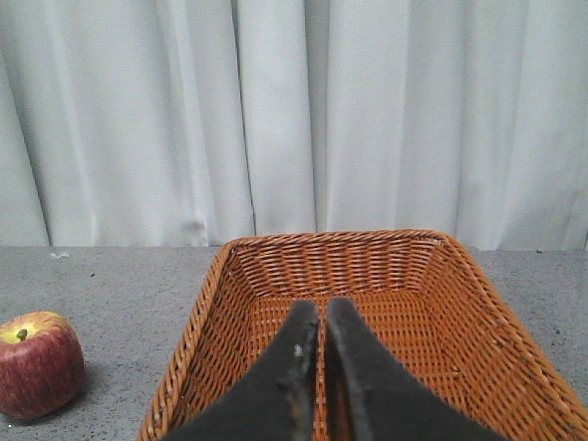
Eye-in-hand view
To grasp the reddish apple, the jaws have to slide left.
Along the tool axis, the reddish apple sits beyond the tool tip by 0.20 meters.
